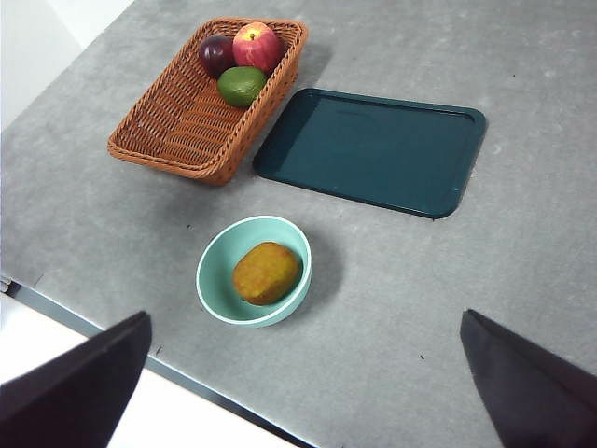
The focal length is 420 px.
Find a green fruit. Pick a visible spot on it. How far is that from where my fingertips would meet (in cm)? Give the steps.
Where the fingertips would meet: at (309, 323), depth ≈ 12.3 cm
Green fruit: at (242, 84), depth ≈ 57.7 cm
Ahead = object depth - fingertip depth = 57.7 - 12.3 = 45.4 cm
Right of the fingertips ≈ -8.7 cm
Down from the fingertips ≈ -21.9 cm
Total distance = √(ahead² + right² + down²) = √(45.4² + (-8.7)² + (-21.9)²) = 51.2 cm
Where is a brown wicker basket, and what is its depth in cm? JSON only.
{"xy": [182, 125], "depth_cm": 63.4}
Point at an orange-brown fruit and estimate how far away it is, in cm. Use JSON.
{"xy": [266, 273], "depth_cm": 42.2}
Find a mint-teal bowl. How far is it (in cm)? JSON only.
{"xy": [210, 279], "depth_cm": 43.4}
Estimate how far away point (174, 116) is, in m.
0.635
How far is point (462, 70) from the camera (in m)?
0.569
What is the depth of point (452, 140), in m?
0.505
